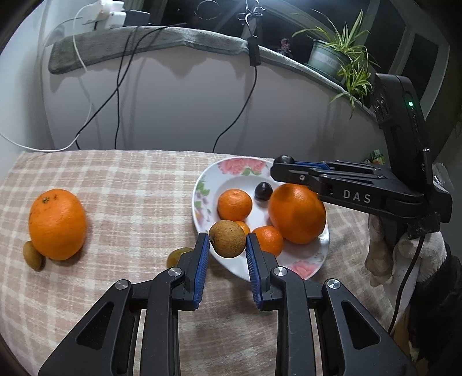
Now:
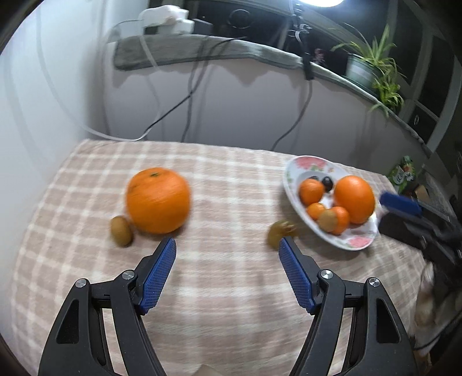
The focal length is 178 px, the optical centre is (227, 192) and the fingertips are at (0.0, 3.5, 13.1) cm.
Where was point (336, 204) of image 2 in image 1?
[271, 219]
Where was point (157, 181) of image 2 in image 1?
[46, 208]
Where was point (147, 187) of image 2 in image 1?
[38, 215]
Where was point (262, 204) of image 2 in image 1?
[170, 223]
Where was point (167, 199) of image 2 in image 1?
[55, 228]
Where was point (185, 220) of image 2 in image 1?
[85, 244]
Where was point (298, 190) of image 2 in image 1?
[216, 205]
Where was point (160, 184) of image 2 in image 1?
[50, 210]
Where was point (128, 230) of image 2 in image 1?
[38, 255]
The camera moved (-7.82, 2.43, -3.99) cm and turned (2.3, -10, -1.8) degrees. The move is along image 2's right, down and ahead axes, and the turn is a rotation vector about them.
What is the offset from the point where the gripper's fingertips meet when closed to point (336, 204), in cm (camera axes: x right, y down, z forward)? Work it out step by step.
Match in image 1: (271, 219)
Lens distortion: too large to triangulate
Depth ≈ 23.2 cm
Right of the camera ≈ 16.3 cm
Down from the camera ≈ 1.8 cm
Offset = (right, down, depth) - fingertips = (16.3, 1.8, 23.2) - (0.0, 3.5, 13.1) = (16.3, -1.7, 10.1) cm
Between the fingers? no
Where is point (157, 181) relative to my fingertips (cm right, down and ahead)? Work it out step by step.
Match in image 1: (46, 208)
Lens distortion: too large to triangulate
Depth ≈ 16.2 cm
Right of the camera ≈ -6.8 cm
Down from the camera ≈ -1.0 cm
Offset = (right, down, depth) - fingertips = (-6.8, -1.0, 16.2) - (0.0, 3.5, 13.1) = (-6.8, -4.5, 3.1) cm
Between the fingers? no
